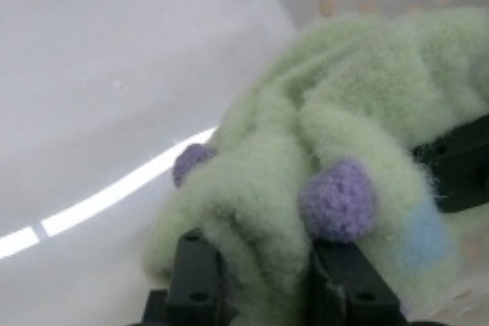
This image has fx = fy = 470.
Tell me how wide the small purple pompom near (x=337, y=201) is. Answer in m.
0.014 meters.
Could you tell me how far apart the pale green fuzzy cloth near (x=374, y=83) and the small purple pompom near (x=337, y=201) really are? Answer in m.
0.031 meters.
